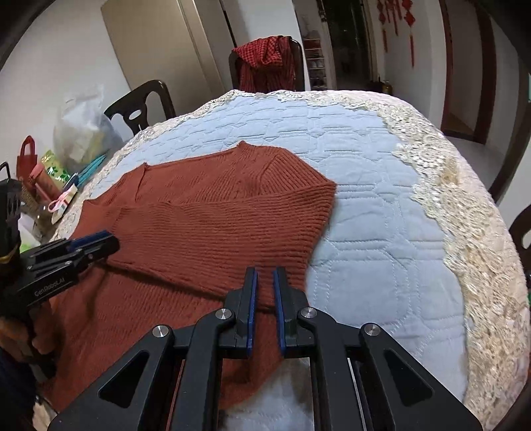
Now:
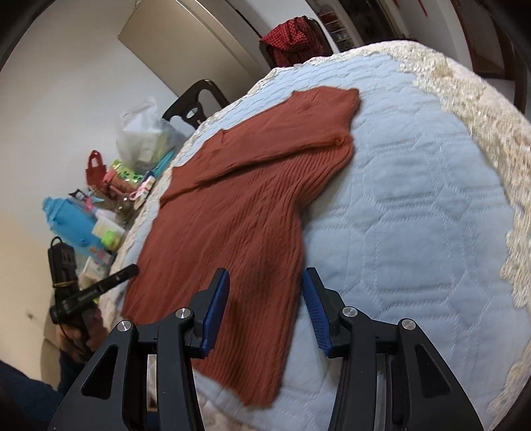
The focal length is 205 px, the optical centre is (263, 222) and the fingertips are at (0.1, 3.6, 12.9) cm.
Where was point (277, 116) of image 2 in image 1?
[210, 180]
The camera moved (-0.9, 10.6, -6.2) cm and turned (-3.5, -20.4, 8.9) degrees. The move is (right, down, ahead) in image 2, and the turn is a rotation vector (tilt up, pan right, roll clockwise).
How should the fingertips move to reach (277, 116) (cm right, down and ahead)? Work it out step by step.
Match in image 1: (210, 180)
Lens distortion: too large to triangulate
Estimated depth ≈ 28.6 cm
Right of the camera ≈ 2.2 cm
Down from the camera ≈ -16.5 cm
Offset = (right, down, depth) - fingertips = (2.2, -16.5, 28.6) - (0.1, 3.6, 12.9) = (2.1, -20.1, 15.7) cm
Between the fingers? no
